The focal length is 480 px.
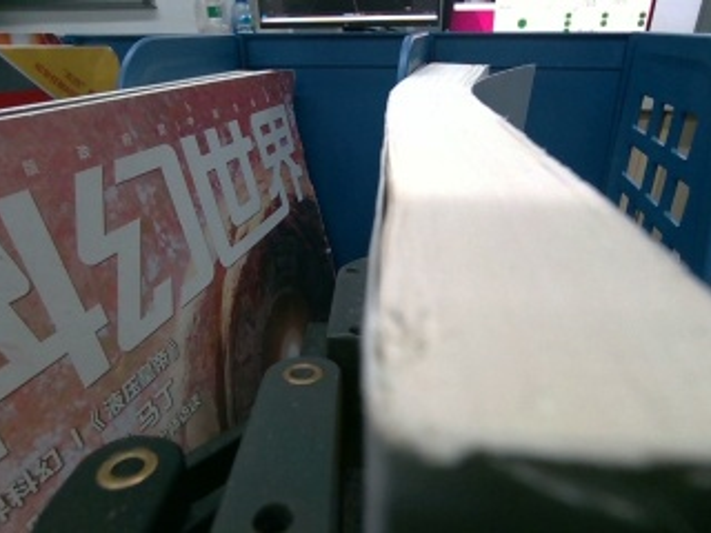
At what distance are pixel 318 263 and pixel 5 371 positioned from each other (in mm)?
146

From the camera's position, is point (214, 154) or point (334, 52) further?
point (334, 52)

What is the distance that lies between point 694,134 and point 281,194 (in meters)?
0.140

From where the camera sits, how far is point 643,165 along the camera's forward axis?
172 millimetres

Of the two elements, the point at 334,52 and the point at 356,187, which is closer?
the point at 334,52

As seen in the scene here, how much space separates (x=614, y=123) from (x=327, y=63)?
12.3cm

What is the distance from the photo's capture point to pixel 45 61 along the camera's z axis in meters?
0.202

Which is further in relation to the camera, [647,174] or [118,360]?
[647,174]

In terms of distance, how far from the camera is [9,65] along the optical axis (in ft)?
0.622

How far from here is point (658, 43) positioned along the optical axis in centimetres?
15.9

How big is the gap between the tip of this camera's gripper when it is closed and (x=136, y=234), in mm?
69

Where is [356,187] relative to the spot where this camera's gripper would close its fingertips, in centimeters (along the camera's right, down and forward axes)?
(-1.4, -4.6, 11.9)

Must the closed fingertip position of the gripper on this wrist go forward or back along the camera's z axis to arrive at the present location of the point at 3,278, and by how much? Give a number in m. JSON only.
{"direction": "back", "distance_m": 0.025}

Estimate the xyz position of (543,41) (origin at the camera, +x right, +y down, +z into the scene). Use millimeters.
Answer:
(75, -90, 189)

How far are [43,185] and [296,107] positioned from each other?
141 mm

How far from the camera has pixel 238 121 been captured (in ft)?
0.540

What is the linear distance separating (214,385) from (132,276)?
4.4 centimetres

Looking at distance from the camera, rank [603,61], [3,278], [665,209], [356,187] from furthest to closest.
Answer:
1. [356,187]
2. [603,61]
3. [665,209]
4. [3,278]

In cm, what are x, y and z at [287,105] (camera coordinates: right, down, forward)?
(-2.9, -6.9, 20.8)

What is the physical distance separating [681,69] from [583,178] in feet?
0.225

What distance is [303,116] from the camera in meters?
0.221

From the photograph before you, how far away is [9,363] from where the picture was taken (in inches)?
3.44

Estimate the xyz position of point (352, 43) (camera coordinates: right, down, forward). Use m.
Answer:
(-0.001, -0.094, 0.203)

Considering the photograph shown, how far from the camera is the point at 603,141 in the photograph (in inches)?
7.84

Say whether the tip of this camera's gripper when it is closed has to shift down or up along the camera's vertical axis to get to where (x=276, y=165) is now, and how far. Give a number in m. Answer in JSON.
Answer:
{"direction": "up", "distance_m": 0.048}

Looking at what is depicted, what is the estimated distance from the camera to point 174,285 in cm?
12.8

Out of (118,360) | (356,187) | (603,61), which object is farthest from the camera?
(356,187)
